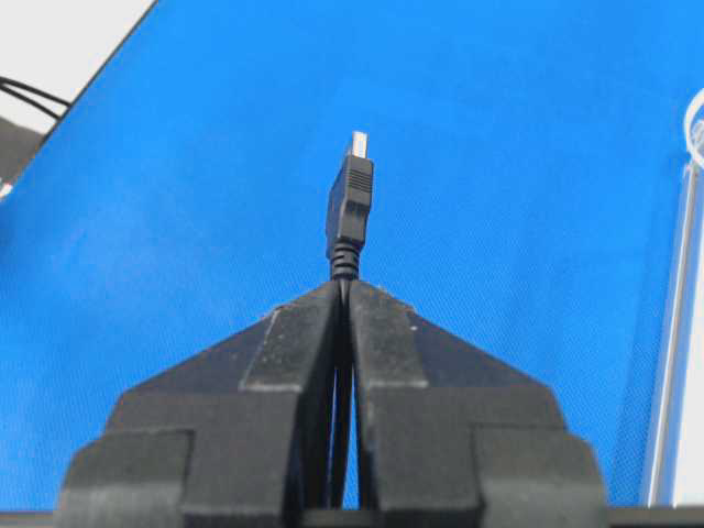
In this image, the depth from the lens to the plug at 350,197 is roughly 149 mm.
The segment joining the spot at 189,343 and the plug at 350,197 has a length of 173 mm.
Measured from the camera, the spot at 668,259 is 318 mm away.
